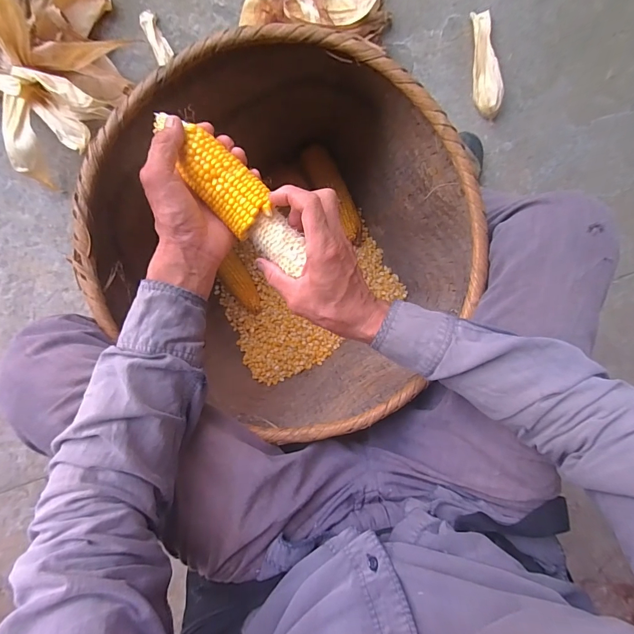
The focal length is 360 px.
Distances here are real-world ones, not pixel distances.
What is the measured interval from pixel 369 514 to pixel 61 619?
274 millimetres

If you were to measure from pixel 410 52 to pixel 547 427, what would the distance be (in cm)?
82.7

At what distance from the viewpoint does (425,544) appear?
322 mm

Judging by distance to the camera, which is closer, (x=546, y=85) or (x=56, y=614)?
(x=56, y=614)

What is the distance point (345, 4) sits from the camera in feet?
2.419

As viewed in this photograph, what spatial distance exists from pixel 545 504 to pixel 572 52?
3.122ft

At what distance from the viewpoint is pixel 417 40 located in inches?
31.01

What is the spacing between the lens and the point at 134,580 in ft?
0.821

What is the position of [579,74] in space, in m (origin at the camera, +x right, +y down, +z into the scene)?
(0.589, -0.544, 0.805)

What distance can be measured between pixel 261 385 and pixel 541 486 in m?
0.510

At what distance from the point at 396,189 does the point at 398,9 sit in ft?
1.577

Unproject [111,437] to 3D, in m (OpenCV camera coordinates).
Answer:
(-0.156, 0.092, 0.273)

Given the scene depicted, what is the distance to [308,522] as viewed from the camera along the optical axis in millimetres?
402

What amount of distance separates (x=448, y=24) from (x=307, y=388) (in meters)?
0.849

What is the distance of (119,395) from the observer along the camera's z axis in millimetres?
285

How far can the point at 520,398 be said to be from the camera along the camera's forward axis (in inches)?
12.74

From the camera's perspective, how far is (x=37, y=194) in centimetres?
76.0

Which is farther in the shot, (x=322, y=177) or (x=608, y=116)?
(x=608, y=116)

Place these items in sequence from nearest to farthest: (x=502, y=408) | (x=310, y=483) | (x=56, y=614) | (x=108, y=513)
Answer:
1. (x=56, y=614)
2. (x=108, y=513)
3. (x=502, y=408)
4. (x=310, y=483)

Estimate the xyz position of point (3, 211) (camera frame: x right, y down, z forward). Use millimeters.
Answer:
(-665, -223, 760)

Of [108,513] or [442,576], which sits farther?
[442,576]

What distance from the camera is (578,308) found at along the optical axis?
1.153ft

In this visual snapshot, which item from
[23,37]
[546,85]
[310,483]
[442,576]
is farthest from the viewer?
[546,85]
